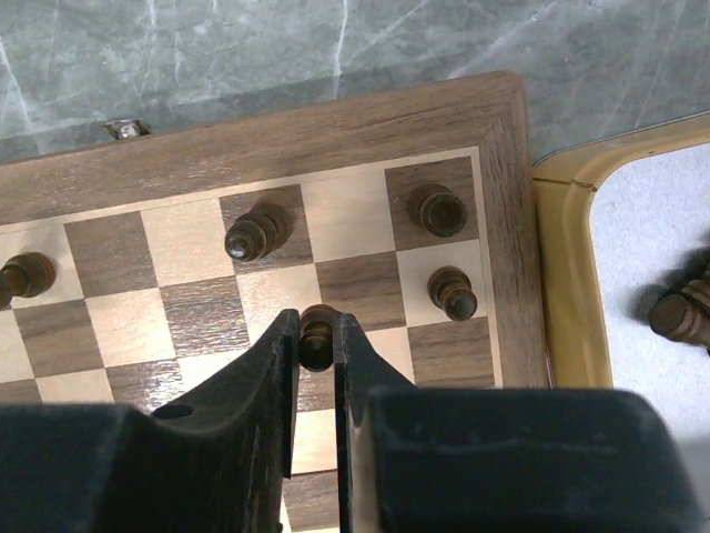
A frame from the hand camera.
the point at 523,385 distance from lens	19.3 centimetres
depth to the point at 50,356	19.0 centimetres
estimated depth of the point at 184,90	19.0 centimetres
the point at 656,100 depth (from camera)	19.1 centimetres
the point at 403,342 camera distance	18.8 centimetres
distance from the point at 403,342 to the point at 50,356	14.3 centimetres
the point at 205,149 distance from viewpoint	17.2 centimetres
the point at 392,312 / the point at 523,385 distance	6.1 centimetres
